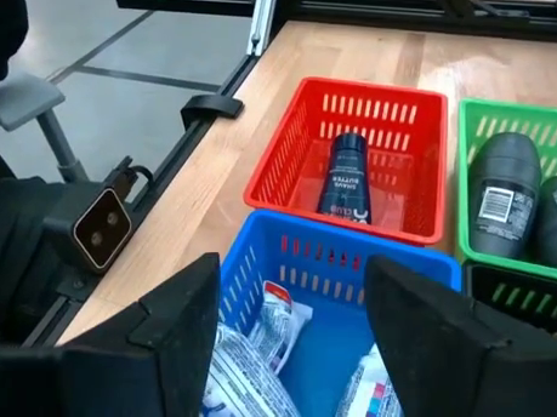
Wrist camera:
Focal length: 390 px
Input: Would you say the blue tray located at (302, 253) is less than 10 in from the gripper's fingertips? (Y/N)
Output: Y
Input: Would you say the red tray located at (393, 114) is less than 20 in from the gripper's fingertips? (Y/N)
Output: Y
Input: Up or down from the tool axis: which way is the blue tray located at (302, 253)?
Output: down
